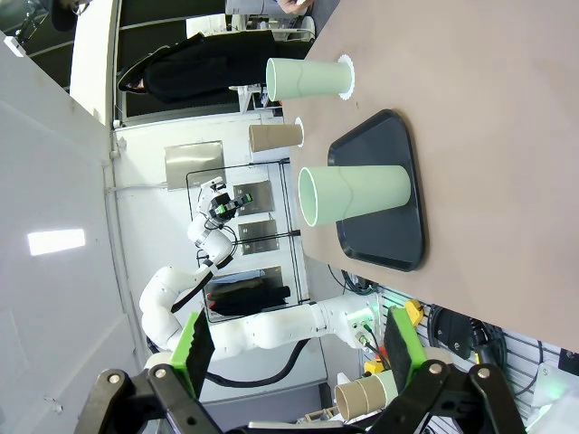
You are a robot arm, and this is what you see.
distance camera pixel <159, 255>
(A) 122.1 cm
(B) 403.1 cm
(C) 221.9 cm
(D) 67.2 cm
-> B
distance camera pixel <563, 118>
(A) 13.6 cm
(B) 21.2 cm
-> B
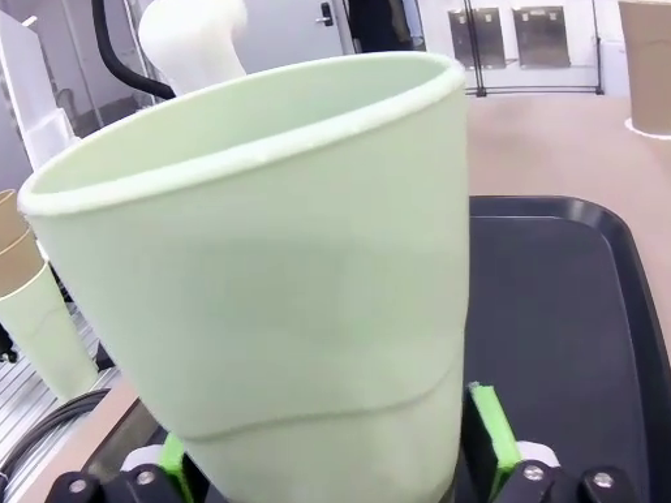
distance camera pixel <297, 429>
(A) 4.2 cm
(B) 7.9 cm
-> B
distance camera pixel <387, 322>
(A) 15.4 cm
(B) 7.1 cm
-> B
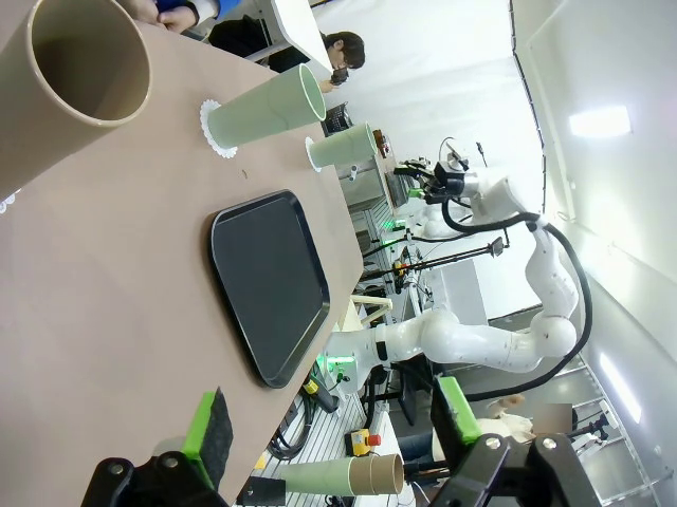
distance camera pixel <50, 458>
(A) 19.5 cm
(B) 37.6 cm
(C) 72.3 cm
-> A
distance camera pixel <496, 315>
(A) 350.0 cm
(B) 766.3 cm
(C) 3673.0 cm
(D) 1677.6 cm
-> A
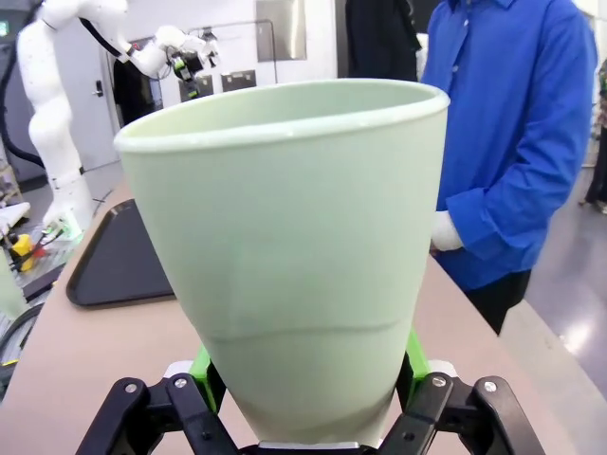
distance camera pixel <275, 189>
(A) 2.8 cm
(B) 5.3 cm
(C) 10.3 cm
-> B
distance camera pixel <576, 142>
(A) 12.9 cm
(B) 39.6 cm
(C) 22.6 cm
-> B
